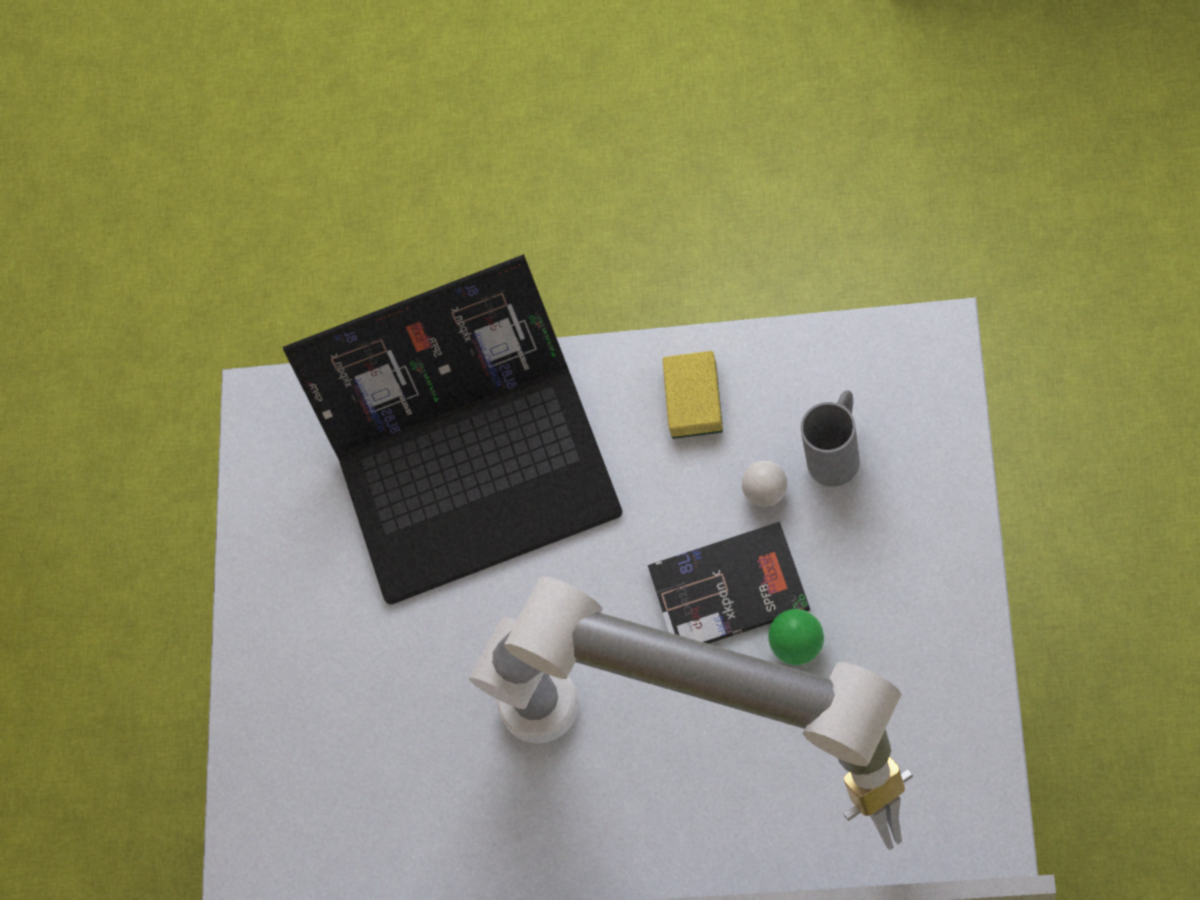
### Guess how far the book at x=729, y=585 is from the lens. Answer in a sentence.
Its depth is about 2.75 m.

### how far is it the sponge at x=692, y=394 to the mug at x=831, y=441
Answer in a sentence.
I'd say 0.18 m.

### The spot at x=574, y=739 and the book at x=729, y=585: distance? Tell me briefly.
~0.27 m

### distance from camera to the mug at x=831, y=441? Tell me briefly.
2.81 m or so.

